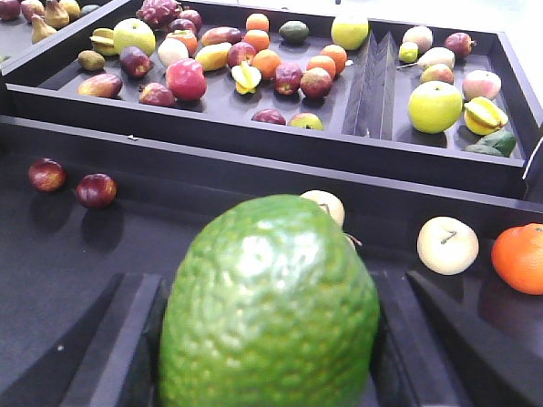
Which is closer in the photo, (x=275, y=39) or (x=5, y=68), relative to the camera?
(x=5, y=68)

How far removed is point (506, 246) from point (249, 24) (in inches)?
40.93

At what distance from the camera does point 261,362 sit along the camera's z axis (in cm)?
9.6

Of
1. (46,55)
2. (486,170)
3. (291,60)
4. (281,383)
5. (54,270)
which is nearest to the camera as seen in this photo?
(281,383)

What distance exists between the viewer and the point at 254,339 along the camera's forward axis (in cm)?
9.7

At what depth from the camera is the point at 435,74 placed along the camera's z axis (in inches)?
43.30

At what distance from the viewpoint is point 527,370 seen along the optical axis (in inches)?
2.94

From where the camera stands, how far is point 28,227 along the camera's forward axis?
0.744m

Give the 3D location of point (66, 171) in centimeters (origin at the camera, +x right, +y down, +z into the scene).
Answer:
(-39.3, -6.2, 86.3)

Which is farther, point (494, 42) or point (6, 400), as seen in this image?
point (494, 42)

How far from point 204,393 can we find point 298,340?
0.023 metres

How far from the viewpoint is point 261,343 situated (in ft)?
0.318

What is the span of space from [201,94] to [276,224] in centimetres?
100.2

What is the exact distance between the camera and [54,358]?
0.275 ft

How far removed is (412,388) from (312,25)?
1474 millimetres

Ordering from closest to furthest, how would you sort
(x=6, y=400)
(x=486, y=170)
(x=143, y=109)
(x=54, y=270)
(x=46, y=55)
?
(x=6, y=400)
(x=54, y=270)
(x=486, y=170)
(x=143, y=109)
(x=46, y=55)

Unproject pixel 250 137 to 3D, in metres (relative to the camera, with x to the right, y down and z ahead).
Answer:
(-0.042, -0.132, 0.884)

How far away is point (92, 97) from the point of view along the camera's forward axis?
3.075ft

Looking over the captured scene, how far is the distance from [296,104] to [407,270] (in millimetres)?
550

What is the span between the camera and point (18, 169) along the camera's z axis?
86.4cm

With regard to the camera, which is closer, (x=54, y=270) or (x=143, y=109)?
(x=54, y=270)

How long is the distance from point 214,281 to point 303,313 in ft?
0.070

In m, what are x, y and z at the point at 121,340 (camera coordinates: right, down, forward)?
(-0.030, 0.027, 0.090)
